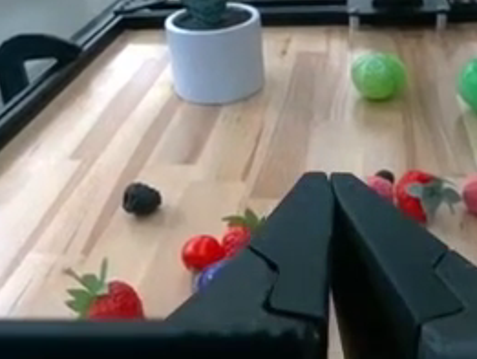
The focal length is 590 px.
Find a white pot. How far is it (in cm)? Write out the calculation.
Location: (216, 57)
Endpoints: (170, 62), (262, 47)
Apparent size = sqrt((262 - 170)^2 + (62 - 47)^2) = 93 px
Real size: about 9.1 cm
Depth = focal length * real size / apparent size = 590 * 9.1 / 93 = 57.7 cm
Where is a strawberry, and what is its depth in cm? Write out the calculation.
Location: (103, 299)
Endpoints: (70, 290), (134, 290)
Apparent size = 134 - 70 = 64 px
Real size: about 3.4 cm
Depth = focal length * real size / apparent size = 590 * 3.4 / 64 = 31.3 cm
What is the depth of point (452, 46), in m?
0.665
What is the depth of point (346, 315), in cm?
8.6
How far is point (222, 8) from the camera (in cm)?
58.0
